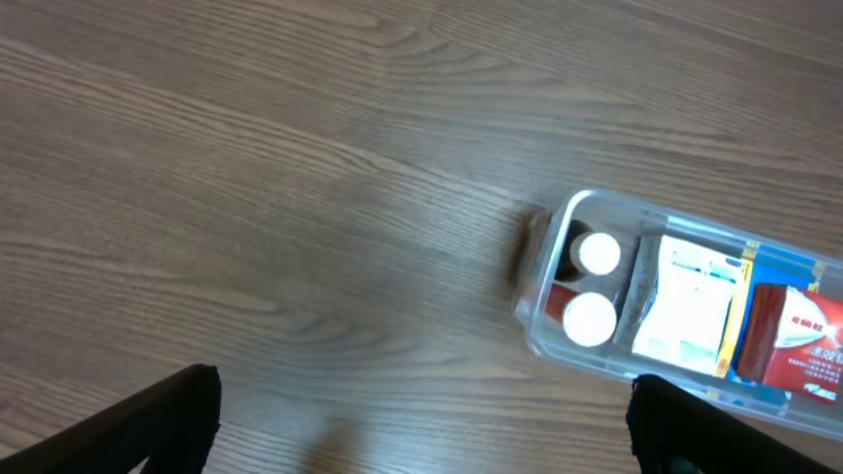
the container seen at (x=615, y=215) distance (gripper tips): 14.9 inches.
